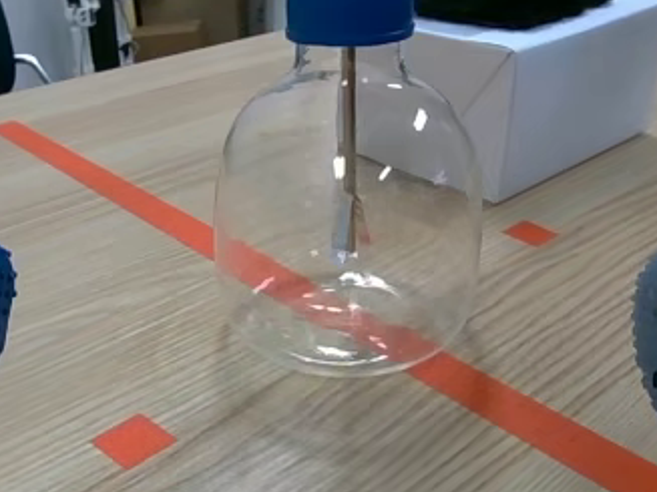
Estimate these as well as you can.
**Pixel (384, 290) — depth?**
25 cm or so.

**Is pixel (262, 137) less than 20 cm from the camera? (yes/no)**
No

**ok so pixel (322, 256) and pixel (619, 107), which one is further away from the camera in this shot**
The more distant is pixel (619, 107).

